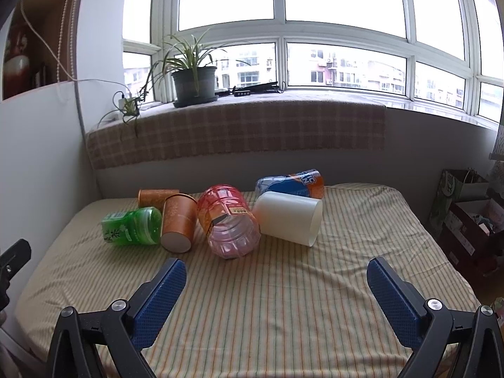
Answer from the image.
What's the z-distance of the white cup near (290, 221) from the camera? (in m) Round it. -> Roughly 0.31 metres.
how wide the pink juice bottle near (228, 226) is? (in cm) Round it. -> Roughly 7 centimetres.
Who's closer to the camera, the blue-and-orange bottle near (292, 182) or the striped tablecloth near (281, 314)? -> The striped tablecloth.
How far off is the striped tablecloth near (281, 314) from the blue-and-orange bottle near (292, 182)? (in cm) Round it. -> Roughly 24 centimetres.
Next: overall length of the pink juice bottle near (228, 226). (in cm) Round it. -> Roughly 12 centimetres.
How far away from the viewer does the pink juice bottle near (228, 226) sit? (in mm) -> Roughly 282 millimetres.
